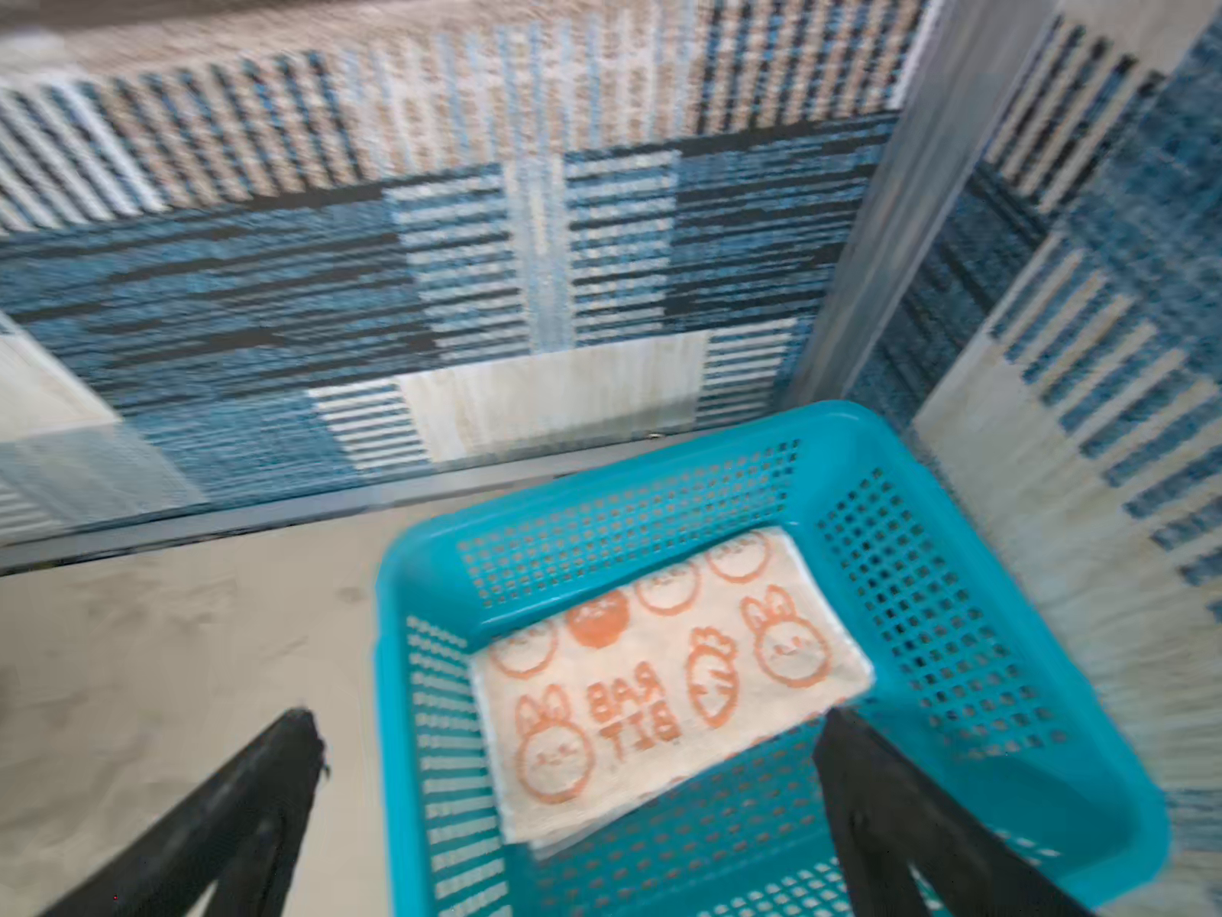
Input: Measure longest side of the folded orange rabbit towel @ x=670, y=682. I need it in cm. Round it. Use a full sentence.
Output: The true length of the folded orange rabbit towel @ x=670, y=682, not its pixel size, is 26 centimetres.
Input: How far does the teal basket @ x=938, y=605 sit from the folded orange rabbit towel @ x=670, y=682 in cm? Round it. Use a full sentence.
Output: The segment joining the folded orange rabbit towel @ x=670, y=682 and the teal basket @ x=938, y=605 has a length of 18 centimetres.
